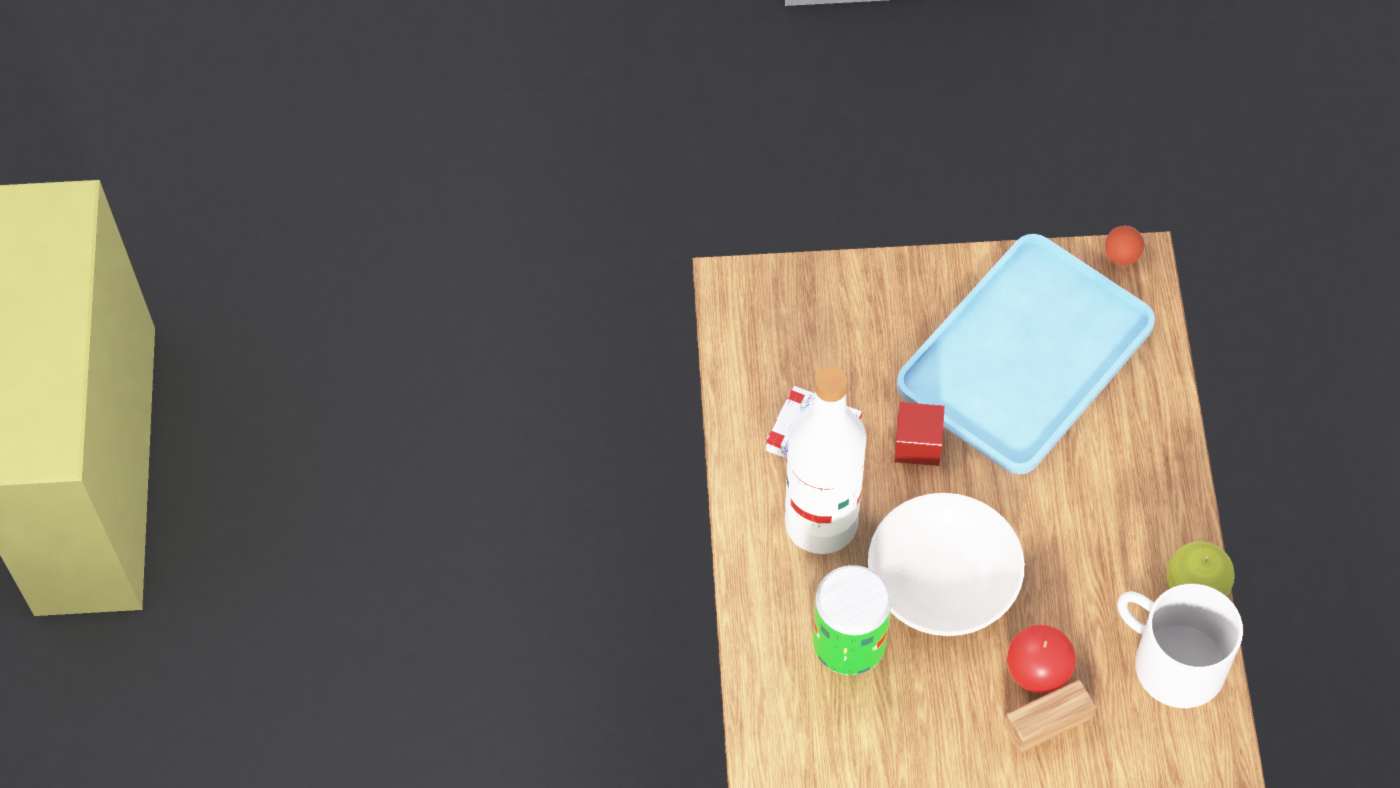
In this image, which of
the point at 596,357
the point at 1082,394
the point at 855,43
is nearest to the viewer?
the point at 1082,394

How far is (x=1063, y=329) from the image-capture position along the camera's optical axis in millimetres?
2870

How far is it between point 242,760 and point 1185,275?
1.556 meters

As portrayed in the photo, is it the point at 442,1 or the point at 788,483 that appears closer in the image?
the point at 788,483

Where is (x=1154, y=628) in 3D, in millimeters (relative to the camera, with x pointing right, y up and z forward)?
(458, -237, 2686)

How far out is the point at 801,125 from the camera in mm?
4134

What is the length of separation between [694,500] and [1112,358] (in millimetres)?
1086

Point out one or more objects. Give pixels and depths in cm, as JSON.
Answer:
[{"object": "ball", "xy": [1124, 245], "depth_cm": 287.7}, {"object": "mug", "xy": [1184, 643], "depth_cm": 269.1}]

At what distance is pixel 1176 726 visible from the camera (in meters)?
2.652

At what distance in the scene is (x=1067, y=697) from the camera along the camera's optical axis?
263.0 cm

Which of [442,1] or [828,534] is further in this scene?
[442,1]

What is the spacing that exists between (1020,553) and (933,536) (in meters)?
0.098

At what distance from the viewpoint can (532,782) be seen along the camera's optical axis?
3.619m

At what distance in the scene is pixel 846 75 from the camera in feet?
13.708

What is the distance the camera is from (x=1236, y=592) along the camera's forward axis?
12.287ft

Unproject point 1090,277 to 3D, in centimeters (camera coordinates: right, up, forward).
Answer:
(42.5, 12.7, 289.9)

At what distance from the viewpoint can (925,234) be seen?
4.035m

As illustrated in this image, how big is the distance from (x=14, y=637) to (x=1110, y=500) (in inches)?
66.95
